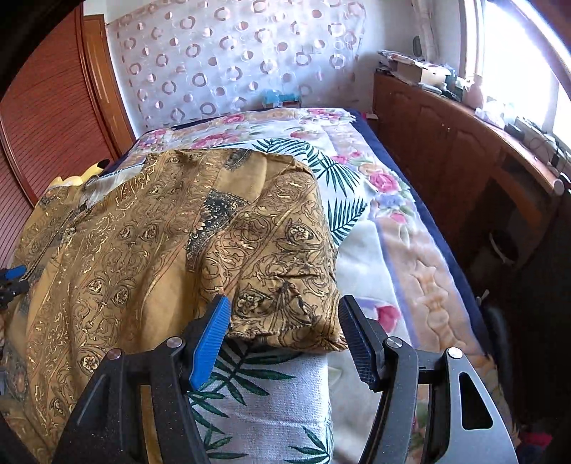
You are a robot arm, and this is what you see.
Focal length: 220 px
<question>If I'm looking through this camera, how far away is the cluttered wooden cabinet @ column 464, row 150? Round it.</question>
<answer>74 cm</answer>
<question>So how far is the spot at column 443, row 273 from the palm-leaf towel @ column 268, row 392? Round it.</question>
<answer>45 cm</answer>
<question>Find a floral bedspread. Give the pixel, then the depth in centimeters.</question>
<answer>column 392, row 221, 52 cm</answer>
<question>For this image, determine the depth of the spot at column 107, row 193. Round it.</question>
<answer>26 cm</answer>
